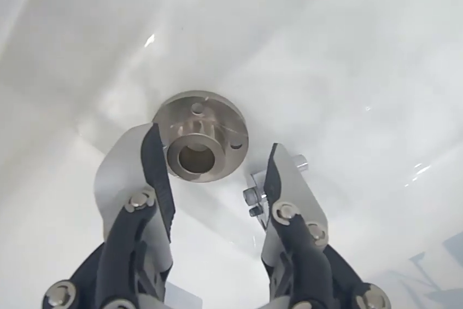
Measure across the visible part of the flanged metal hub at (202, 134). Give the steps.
Real size ≈ 4.9 cm
Edges: (188, 91), (218, 178)
Apparent size = sqrt((218 - 188)^2 + (178 - 91)^2) = 92 px
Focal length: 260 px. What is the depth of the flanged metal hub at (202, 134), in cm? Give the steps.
Depth = focal length * real size / apparent size = 260 * 4.9 / 92 = 13.8 cm
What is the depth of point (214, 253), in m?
0.205
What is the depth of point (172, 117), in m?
0.138
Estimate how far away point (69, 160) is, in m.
0.158
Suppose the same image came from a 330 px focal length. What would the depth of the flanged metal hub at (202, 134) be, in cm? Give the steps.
Depth = focal length * real size / apparent size = 330 * 4.9 / 92 = 17.6 cm
